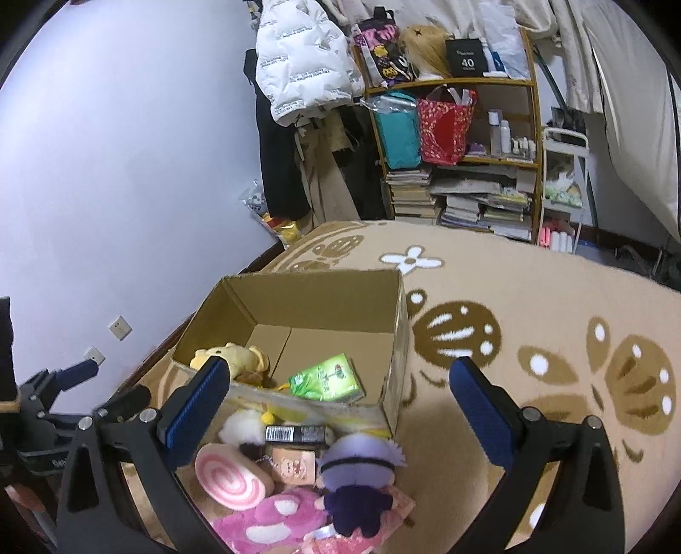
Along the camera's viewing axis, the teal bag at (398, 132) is 0.88 m out.
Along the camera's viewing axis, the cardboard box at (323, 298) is 0.32 m out.
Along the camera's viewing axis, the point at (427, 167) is 1.00 m out.
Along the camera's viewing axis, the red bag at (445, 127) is 0.76 m out.
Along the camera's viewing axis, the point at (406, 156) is 0.95 m out.
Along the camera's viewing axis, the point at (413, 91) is 0.81 m out.
